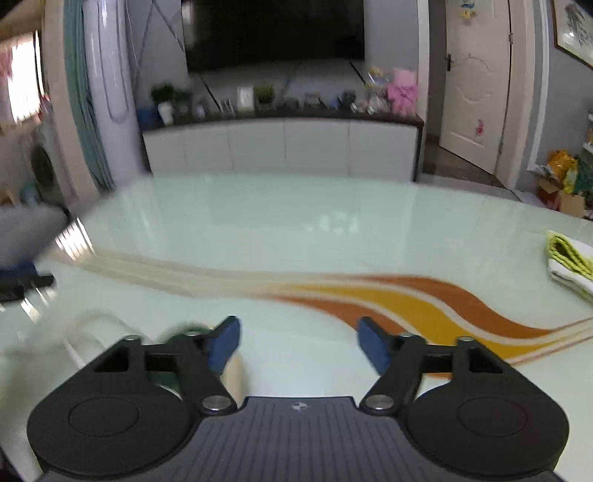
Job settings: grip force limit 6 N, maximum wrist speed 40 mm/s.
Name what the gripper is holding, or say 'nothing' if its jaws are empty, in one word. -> Nothing
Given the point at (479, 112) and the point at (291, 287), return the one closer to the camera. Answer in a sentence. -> The nearer one is the point at (291, 287).
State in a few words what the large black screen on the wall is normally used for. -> Watching shows or videos
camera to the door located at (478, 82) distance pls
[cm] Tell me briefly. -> Estimated at 175 cm.
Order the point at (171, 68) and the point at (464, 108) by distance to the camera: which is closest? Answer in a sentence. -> The point at (171, 68) is the nearer one.
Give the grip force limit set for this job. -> 6 N
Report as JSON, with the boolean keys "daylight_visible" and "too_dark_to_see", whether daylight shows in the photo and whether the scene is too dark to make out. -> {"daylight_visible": true, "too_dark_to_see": false}
